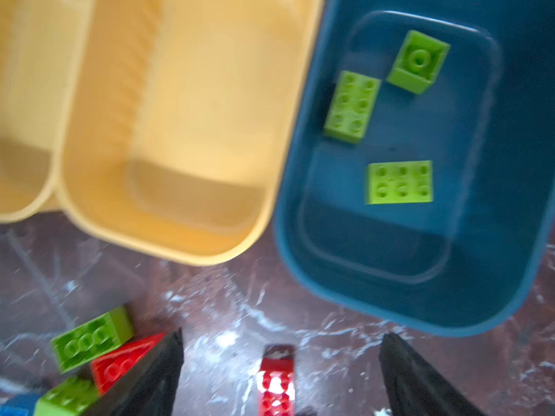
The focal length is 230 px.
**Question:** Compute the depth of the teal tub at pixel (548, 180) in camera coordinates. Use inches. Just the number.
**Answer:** 5.7

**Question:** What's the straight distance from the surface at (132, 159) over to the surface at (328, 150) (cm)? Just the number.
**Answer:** 18.8

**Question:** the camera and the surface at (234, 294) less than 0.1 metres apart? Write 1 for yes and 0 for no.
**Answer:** 0

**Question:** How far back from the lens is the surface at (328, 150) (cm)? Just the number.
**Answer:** 21.5

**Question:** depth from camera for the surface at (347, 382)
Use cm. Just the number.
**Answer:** 21.8

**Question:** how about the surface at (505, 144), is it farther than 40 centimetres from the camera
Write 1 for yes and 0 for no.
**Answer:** 0

